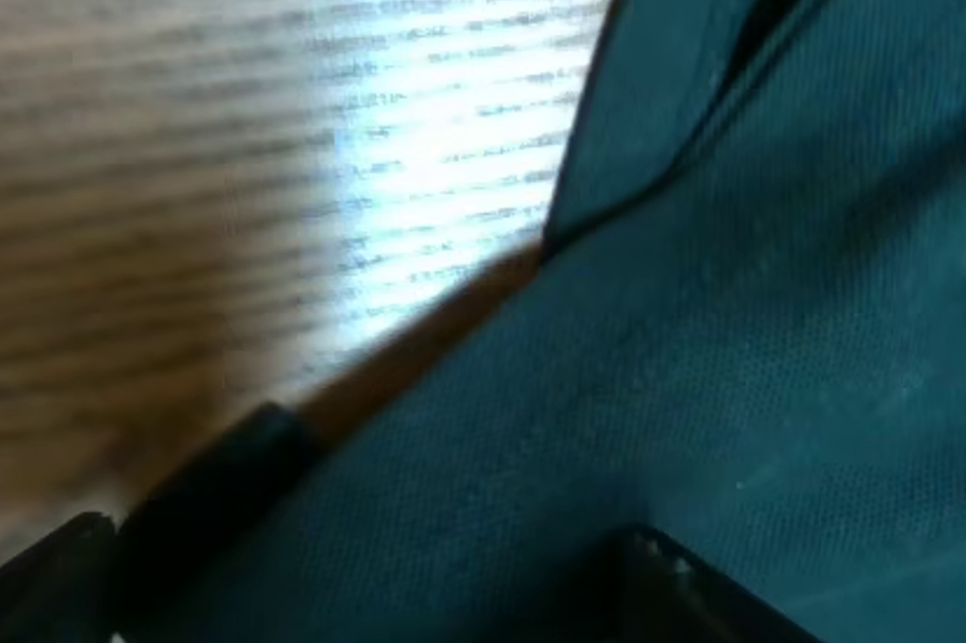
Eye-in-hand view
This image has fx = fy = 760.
Does the direction the gripper faces take it within 0.03 meters of the black fabric at x=796, y=368? True or false? false
Determine the axial distance between the fingertips and the black fabric at x=796, y=368. 0.023 meters
